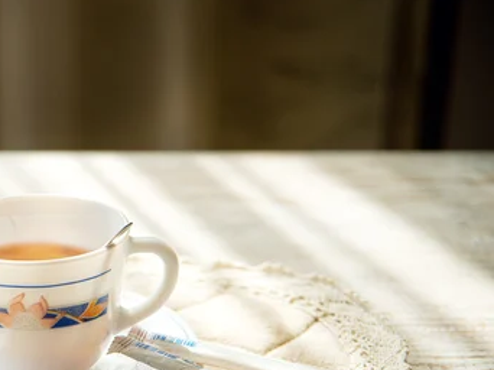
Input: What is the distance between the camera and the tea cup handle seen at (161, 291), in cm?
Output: 75.2 centimetres
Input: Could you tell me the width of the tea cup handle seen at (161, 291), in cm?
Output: 2.8 centimetres
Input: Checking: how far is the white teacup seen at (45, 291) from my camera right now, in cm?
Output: 71.0 centimetres
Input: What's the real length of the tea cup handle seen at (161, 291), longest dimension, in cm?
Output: 4.6 centimetres
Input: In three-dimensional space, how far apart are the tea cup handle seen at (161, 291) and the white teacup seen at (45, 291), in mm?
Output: 70 millimetres
